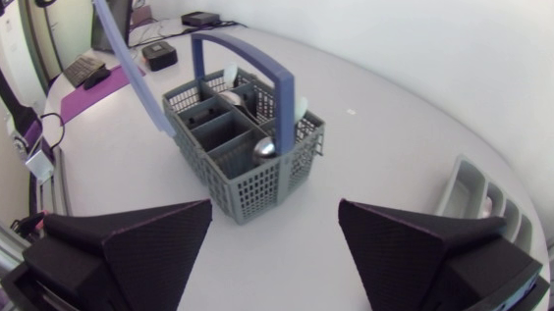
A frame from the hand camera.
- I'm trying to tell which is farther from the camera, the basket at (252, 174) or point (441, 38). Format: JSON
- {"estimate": "point (441, 38)"}
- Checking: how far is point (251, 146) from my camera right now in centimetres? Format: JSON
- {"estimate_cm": 29.5}
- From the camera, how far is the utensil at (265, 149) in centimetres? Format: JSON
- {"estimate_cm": 24.8}
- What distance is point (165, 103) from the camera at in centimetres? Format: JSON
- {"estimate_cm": 31.4}
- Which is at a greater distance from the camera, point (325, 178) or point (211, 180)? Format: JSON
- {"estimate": "point (325, 178)"}
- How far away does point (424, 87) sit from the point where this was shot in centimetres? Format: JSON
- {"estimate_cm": 56.3}
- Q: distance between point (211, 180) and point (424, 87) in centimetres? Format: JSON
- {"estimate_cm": 66.1}
